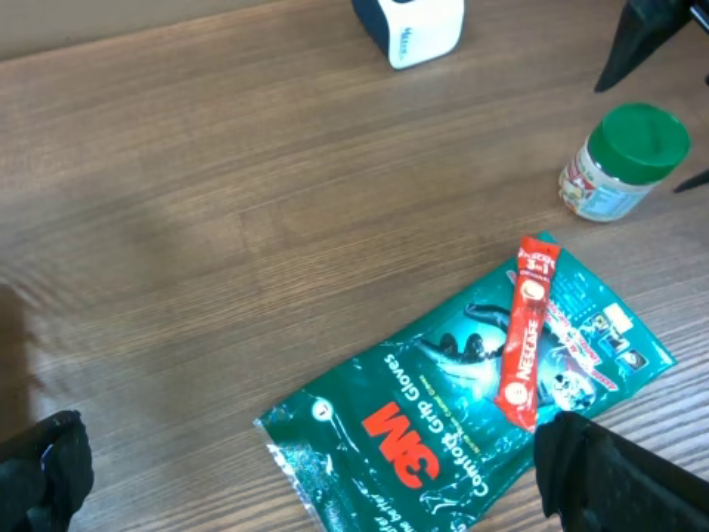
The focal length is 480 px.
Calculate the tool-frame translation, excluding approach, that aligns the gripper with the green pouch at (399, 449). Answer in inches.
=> The in-plane displacement from the gripper axis to the green pouch at (399, 449) amounts to 2.1in to the right and 7.3in down.
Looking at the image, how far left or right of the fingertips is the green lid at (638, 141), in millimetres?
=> Roughly 238mm to the right for the green lid at (638, 141).
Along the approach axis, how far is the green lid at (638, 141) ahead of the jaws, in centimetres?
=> 29.0cm.
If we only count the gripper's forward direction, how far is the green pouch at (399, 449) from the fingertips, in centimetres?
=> Something like 16.9cm.
